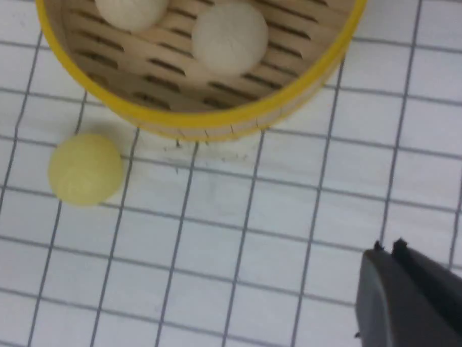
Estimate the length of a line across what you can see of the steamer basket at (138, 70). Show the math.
Actual size ≈ 18.1 cm
Edge pixels: (60, 61), (339, 61)
Size in the image = 339 - 60 = 279 px
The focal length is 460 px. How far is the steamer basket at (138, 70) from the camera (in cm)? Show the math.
Depth = focal length * actual size / size in the image = 460 * 18.1 / 279 = 29.8 cm
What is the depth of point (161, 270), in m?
0.343
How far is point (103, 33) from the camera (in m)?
0.336
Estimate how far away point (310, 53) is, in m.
0.305
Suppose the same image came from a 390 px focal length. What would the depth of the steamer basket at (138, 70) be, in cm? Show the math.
Depth = focal length * actual size / size in the image = 390 * 18.1 / 279 = 25.3 cm
